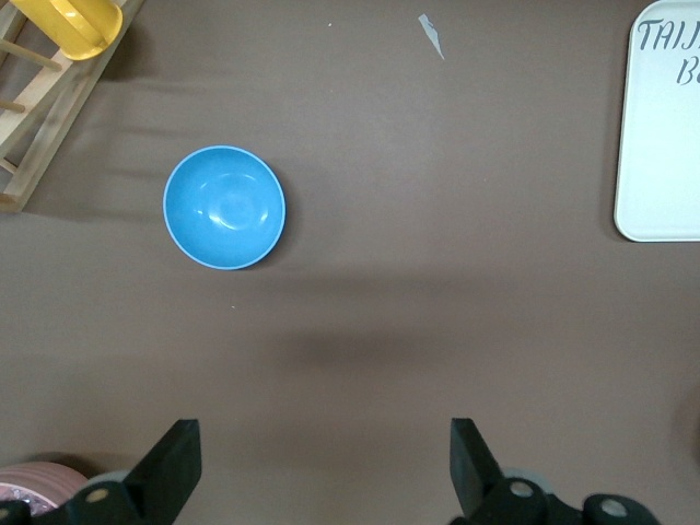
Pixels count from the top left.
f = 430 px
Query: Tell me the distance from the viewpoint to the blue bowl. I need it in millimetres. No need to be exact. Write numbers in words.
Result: four hundred ninety-nine millimetres
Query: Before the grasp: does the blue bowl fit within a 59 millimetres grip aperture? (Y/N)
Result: N
